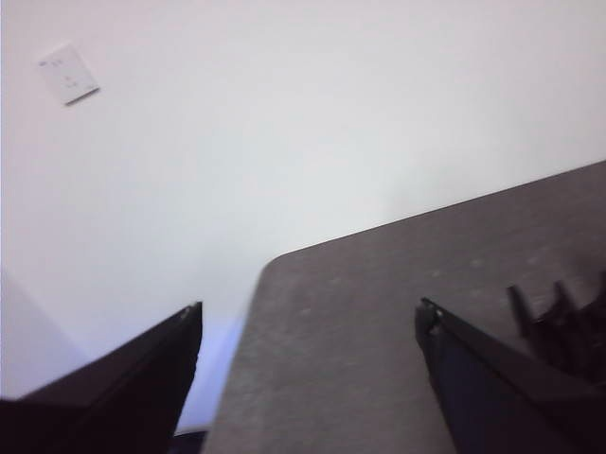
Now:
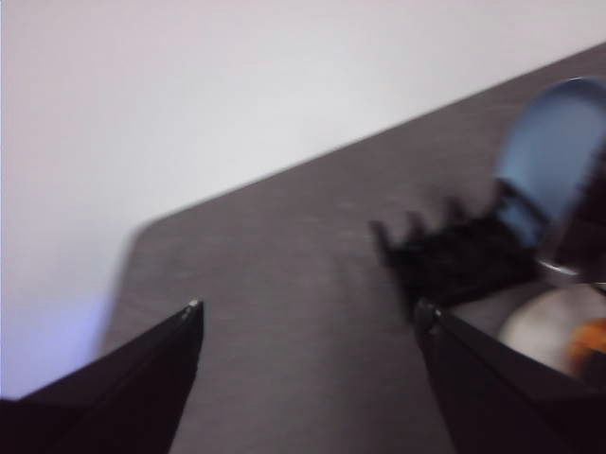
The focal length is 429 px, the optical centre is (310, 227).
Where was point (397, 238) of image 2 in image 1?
[534, 307]
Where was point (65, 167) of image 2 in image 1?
[216, 203]
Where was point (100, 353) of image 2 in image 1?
[227, 375]
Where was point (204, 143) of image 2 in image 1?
[336, 188]
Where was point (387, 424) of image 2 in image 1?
out of view
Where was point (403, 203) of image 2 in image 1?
[544, 267]
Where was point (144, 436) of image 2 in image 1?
on the gripper
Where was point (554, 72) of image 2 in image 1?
out of view
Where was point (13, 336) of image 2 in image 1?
hidden
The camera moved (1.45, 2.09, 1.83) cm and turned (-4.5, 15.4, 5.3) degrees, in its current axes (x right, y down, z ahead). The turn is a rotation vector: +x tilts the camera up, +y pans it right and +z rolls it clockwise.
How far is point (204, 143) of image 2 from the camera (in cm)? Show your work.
Same point in image 1: (336, 188)
Lens distortion: small
Corrected for the turn = (336, 188) rotated by (4.5, -15.4, -5.3) degrees = (214, 155)
Shift in y = 155 - 143 = 12 px
Pixels from centre = 155 - 227 = -72 px
Depth = (focal length · move down - pixels from centre · move ahead) / shift = (429 · 2.09 - (-72) · 1.83) / 12 = (896.61 - (-131.76)) / 12 = 1028.37 / 12 = 85.7 cm
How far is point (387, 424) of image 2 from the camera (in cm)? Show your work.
Same point in image 1: out of view, so can't triangulate
Depth by eye ≈ 44.5 cm
